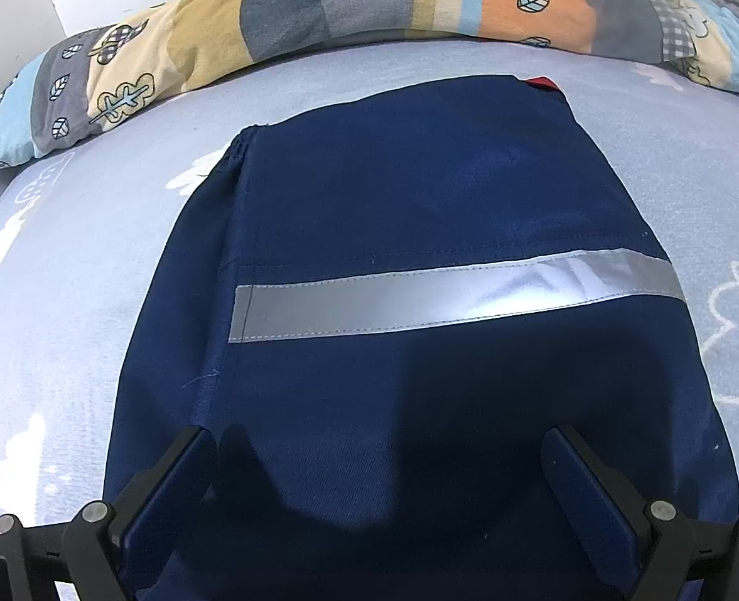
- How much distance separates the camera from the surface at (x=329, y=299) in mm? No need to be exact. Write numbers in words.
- One hundred thirty-seven millimetres.
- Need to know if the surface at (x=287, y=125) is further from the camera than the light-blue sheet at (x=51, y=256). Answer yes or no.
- No.
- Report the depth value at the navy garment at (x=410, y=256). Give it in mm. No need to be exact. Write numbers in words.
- One hundred forty-three millimetres.
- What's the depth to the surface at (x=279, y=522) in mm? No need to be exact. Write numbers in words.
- Ninety-nine millimetres.
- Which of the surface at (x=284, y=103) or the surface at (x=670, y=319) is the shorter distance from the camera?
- The surface at (x=670, y=319).
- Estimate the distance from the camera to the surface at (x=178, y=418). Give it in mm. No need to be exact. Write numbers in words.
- One hundred twenty-five millimetres.
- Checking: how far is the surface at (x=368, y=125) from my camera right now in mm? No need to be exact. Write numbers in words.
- One hundred seventy-nine millimetres.
